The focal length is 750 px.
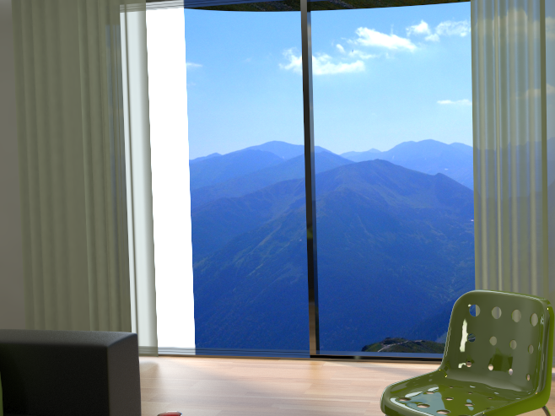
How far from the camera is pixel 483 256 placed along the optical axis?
4.51 meters

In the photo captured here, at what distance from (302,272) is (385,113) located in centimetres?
265

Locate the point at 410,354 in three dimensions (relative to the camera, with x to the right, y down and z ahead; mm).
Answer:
(875, 967, 4872)

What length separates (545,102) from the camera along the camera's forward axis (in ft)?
14.3

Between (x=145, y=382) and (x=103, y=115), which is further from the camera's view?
(x=103, y=115)

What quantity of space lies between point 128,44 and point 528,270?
2.98m

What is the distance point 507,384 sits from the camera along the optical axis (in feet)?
8.78

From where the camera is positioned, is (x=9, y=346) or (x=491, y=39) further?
(x=491, y=39)

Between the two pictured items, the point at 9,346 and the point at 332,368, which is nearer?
the point at 9,346

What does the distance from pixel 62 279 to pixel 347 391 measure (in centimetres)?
226

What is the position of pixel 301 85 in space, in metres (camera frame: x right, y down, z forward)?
(0.36, -1.81, 11.09)

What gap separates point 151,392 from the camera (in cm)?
436

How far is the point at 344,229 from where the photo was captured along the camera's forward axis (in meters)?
11.1

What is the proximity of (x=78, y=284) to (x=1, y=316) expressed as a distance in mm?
768

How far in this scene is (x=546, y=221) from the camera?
4387mm

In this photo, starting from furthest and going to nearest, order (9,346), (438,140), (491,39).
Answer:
(438,140) > (491,39) > (9,346)

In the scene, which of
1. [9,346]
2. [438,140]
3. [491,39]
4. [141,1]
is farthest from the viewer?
[438,140]

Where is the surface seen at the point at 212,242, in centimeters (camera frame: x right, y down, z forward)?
(-94, 51, 1104)

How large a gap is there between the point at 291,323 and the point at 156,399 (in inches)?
280

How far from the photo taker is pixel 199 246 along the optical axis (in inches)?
432

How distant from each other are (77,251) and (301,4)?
2.27 m

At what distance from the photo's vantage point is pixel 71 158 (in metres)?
5.26

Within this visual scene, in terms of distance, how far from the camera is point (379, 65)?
10902mm
